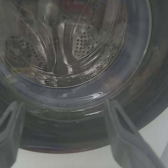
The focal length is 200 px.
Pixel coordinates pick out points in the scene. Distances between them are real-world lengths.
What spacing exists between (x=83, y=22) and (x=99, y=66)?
0.104 meters

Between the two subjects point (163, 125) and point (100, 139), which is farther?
point (163, 125)

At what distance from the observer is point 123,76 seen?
1.464ft

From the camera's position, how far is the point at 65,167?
20.83 inches

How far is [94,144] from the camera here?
0.447 meters

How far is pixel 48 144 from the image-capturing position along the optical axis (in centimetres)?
43.0

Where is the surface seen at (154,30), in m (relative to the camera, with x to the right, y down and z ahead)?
(0.129, -0.098, 0.379)

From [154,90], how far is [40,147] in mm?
272

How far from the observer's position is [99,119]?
17.13 inches

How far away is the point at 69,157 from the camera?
0.515 meters

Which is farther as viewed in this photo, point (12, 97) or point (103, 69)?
point (103, 69)

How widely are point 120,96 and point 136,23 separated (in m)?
0.150

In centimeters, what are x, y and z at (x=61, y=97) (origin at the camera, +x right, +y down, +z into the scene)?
(-5.1, 3.0, 45.3)

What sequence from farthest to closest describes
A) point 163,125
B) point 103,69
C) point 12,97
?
point 163,125 > point 103,69 > point 12,97

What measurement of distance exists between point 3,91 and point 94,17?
0.229m

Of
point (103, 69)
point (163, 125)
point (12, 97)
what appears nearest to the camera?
point (12, 97)

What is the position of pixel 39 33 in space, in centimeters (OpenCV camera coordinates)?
(-8.7, -9.9, 39.4)

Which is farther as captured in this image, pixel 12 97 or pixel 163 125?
pixel 163 125

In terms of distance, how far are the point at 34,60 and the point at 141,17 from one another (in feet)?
0.743

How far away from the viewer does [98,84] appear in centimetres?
46.0

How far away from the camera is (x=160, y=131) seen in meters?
0.541

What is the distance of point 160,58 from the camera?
402 millimetres

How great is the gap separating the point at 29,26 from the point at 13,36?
0.037m
